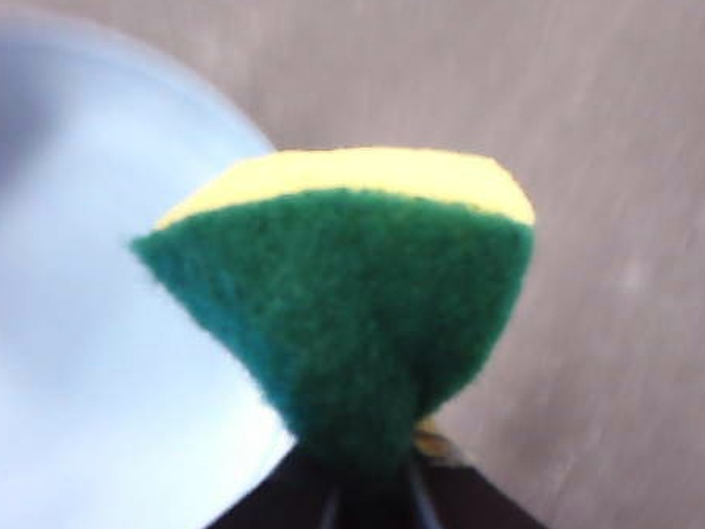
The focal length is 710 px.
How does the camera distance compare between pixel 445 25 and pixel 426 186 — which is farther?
pixel 445 25

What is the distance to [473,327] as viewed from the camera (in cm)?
9.7

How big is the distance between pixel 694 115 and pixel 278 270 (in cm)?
51.8

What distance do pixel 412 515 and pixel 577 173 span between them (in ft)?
1.39

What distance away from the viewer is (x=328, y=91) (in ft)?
1.63

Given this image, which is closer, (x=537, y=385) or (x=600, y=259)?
(x=537, y=385)

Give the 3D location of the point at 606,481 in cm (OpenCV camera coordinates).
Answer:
(13.2, 11.3, 36.4)

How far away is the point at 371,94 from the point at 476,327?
422 millimetres

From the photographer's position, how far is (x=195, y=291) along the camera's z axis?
0.10m

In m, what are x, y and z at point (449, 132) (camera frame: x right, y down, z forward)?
(0.067, -0.091, 0.489)

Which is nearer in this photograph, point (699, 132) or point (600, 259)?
point (600, 259)

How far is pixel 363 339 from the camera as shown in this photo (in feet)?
0.31

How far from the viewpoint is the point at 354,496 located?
10.2cm

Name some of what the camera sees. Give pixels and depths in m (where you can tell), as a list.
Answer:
- plate (0, 330)
- sponge (346, 299): 0.092 m

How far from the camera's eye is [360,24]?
53.5cm

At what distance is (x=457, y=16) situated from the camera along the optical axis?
55.4 centimetres

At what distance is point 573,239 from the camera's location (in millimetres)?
448

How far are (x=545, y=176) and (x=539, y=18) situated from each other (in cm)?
16.4
